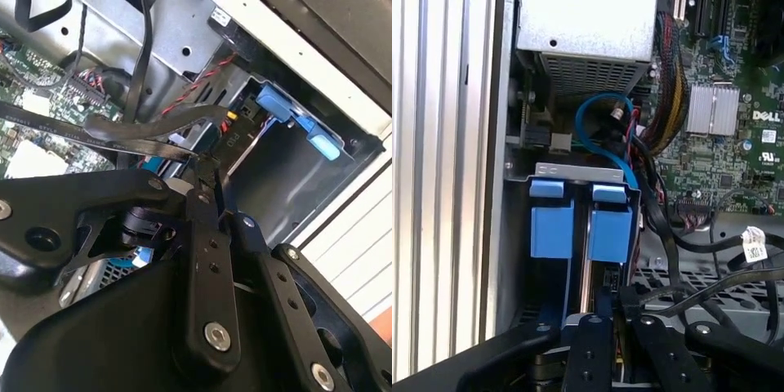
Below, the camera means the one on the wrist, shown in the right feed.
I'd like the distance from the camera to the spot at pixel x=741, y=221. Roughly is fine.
Approximately 32 centimetres.

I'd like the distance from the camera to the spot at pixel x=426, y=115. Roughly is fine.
Approximately 31 centimetres.

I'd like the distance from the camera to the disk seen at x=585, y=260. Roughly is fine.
Approximately 17 centimetres.

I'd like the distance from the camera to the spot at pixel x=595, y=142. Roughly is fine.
Approximately 23 centimetres.

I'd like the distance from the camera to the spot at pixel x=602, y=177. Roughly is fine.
Approximately 16 centimetres.

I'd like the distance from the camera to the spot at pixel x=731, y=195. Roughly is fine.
Approximately 30 centimetres.

